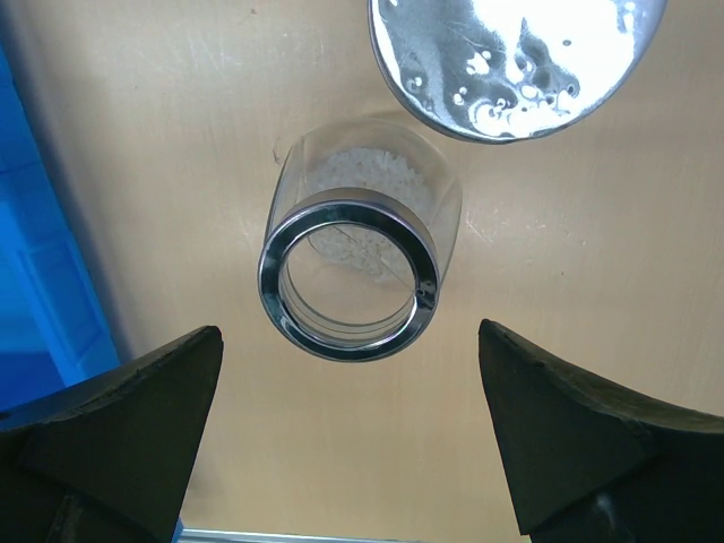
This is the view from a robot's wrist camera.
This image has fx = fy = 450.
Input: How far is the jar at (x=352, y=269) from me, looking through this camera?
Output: 27.6cm
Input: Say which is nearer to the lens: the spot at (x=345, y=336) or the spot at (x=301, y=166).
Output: the spot at (x=345, y=336)
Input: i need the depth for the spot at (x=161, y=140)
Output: 25.0cm
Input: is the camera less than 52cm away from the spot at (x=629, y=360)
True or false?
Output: true
